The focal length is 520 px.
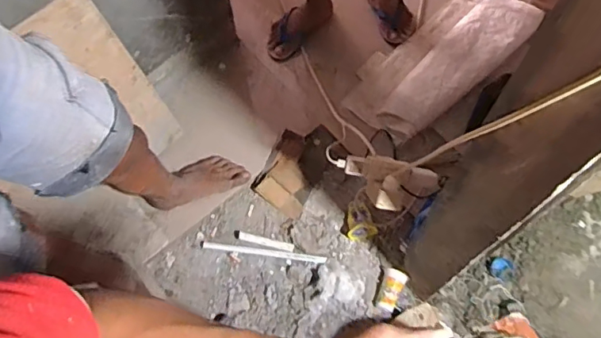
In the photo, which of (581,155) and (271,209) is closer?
(581,155)

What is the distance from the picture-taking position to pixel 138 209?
4.485ft

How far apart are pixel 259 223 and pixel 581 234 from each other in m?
0.878

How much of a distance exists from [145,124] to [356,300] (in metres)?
0.702

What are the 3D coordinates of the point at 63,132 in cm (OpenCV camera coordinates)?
(-30.6, -4.8, 66.7)

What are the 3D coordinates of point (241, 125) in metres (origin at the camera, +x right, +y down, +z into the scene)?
(-0.182, -0.133, 1.592)

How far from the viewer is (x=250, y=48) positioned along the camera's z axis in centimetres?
155.8

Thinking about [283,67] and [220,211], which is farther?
[283,67]

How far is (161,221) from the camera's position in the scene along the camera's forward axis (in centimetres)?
137.1

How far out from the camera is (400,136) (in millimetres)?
1417

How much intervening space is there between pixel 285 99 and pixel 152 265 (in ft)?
2.023

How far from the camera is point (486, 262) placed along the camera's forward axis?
1406 millimetres

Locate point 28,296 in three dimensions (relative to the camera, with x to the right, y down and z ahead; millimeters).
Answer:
(-171, 80, 327)

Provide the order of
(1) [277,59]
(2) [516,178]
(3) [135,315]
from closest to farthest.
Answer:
(3) [135,315] < (2) [516,178] < (1) [277,59]

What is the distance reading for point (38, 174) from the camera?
700 millimetres

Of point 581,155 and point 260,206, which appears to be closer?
point 581,155

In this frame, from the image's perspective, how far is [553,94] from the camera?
48.9 cm

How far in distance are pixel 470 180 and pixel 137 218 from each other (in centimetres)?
91.7

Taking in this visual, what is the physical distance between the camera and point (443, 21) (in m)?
1.583

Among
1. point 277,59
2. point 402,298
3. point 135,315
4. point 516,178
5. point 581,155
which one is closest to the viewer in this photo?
point 135,315

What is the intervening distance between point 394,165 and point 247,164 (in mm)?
579

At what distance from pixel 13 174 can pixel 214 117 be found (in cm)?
92.9

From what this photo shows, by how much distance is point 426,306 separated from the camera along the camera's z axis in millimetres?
1332
